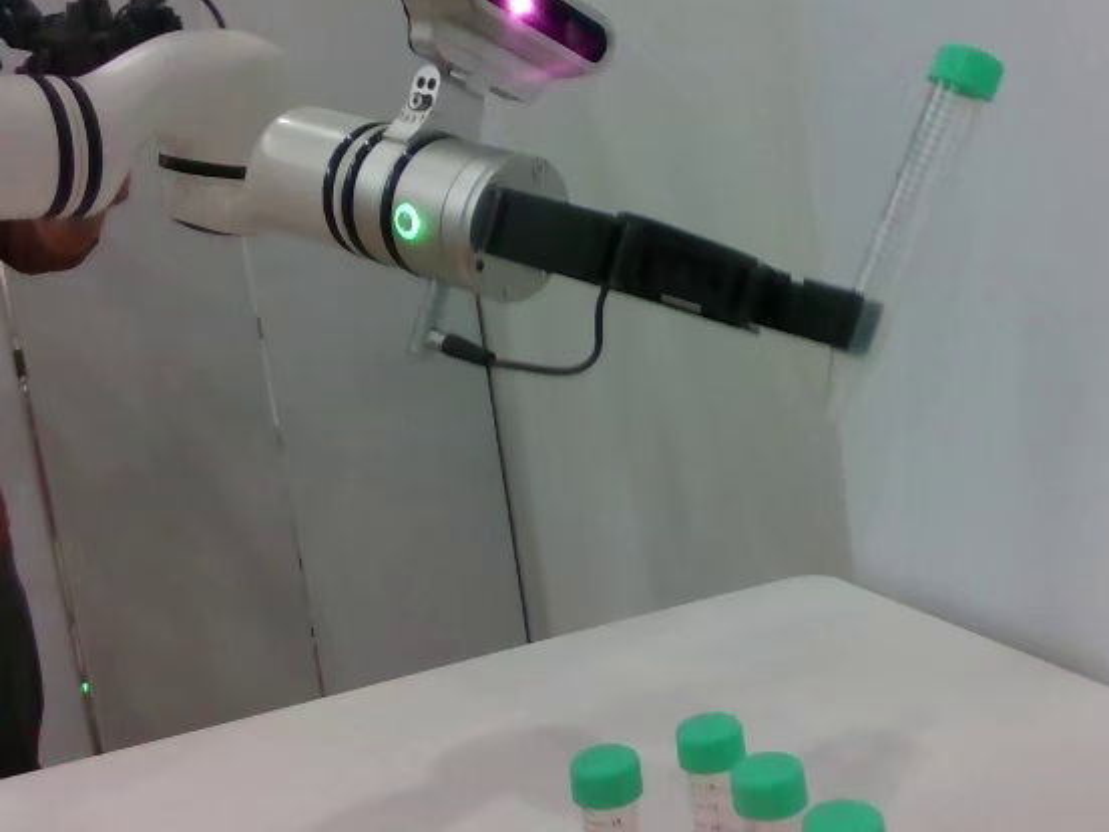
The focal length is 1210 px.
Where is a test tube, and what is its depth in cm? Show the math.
Position in the image: (605, 770)
Endpoints: (571, 787), (641, 787)
Size in the image = 641 − 571 = 70 px
Real size ≈ 2.0 cm
Depth = focal length × real size / size in the image = 1210 × 2.0 / 70 = 34.6 cm
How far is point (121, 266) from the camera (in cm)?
170.0
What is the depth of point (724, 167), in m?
1.237
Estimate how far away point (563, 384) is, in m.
1.683
